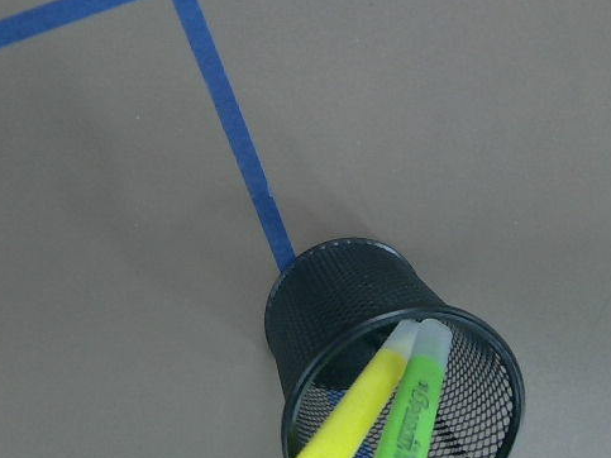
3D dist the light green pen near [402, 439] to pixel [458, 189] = 15.2 cm
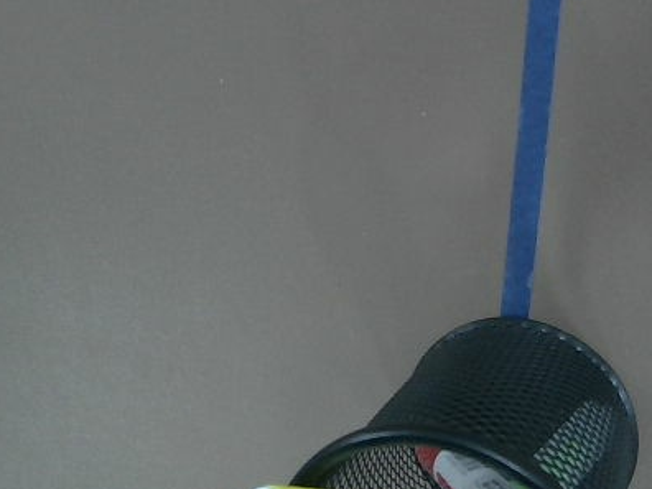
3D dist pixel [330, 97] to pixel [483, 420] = 13.1 cm
